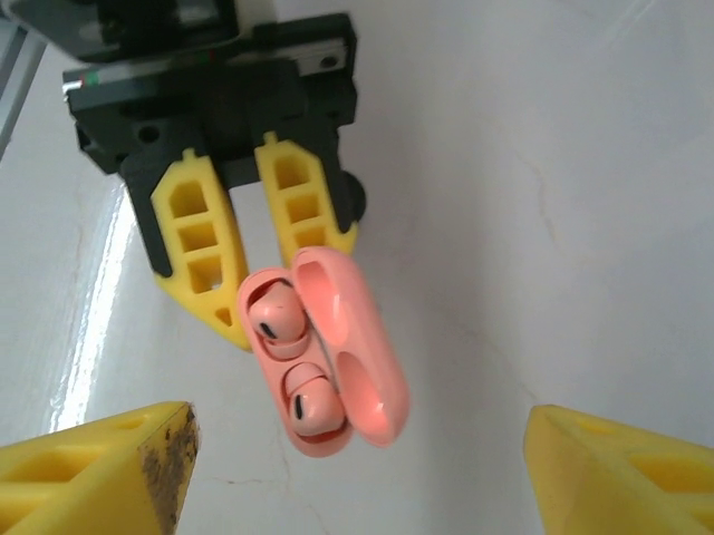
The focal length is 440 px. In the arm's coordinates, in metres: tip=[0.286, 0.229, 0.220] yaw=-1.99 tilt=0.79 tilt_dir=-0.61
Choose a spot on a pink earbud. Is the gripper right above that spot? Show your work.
Pink earbud: at (316, 406)
Going straight down, the gripper lands at: (337, 419)
Offset right in the image ≈ -0.007 m
Offset up in the image ≈ 0.003 m
Image right, in the arm's axes = (cos(yaw), sin(yaw)) = (cos(-1.99), sin(-1.99)) = (-0.407, -0.913)
Image up, in the arm's axes = (-sin(yaw), cos(yaw)) = (0.913, -0.407)
Move = offset right × image right + offset up × image up = -0.007 × (-0.407, -0.913) + 0.003 × (0.913, -0.407) = (0.006, 0.005) m
Target = tip + move = (0.286, 0.229) + (0.006, 0.005) = (0.292, 0.234) m
Distance to move = √(0.006² + 0.005²) = 0.008 m
Lined up (within 0.02 m)? 0.008 < 0.02, so yes
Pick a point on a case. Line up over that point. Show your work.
Case: at (348, 346)
Going straight down, the gripper lands at: (337, 419)
Offset right in the image ≈ 0.000 m
Offset up in the image ≈ 0.020 m
Image right, in the arm's axes = (cos(yaw), sin(yaw)) = (cos(-1.99), sin(-1.99)) = (-0.407, -0.913)
Image up, in the arm's axes = (-sin(yaw), cos(yaw)) = (0.913, -0.407)
Move = offset right × image right + offset up × image up = 0.000 × (-0.407, -0.913) + 0.020 × (0.913, -0.407) = (0.018, -0.008) m
Target = tip + move = (0.286, 0.229) + (0.018, -0.008) = (0.304, 0.221) m
Distance to move = √(0.018² + (-0.008)²) = 0.01970 m
Lined up before moving (within 0.02 m)? 0.01970 < 0.02, so yes
